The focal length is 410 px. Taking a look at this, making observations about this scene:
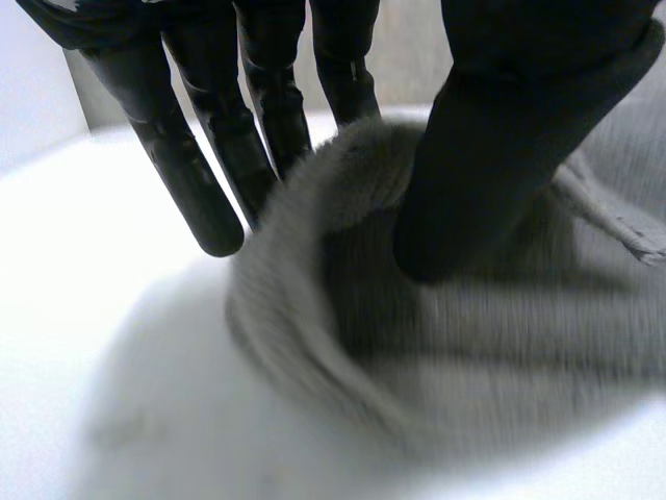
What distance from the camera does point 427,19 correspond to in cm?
58.5

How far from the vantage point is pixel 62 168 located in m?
0.46

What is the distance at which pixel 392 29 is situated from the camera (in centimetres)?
58.9

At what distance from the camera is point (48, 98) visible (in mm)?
530

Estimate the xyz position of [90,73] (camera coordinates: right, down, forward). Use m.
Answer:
(-0.356, -0.263, 0.591)

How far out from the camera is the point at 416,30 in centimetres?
59.1

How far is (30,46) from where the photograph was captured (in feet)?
1.65

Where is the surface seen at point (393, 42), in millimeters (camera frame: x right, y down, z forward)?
(88, -310, 597)

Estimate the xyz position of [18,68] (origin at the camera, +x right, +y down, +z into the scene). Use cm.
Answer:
(-37.5, -22.0, 48.2)

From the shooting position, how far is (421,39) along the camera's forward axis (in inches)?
23.51

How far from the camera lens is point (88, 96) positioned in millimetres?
605

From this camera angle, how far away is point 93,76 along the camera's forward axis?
0.59 m
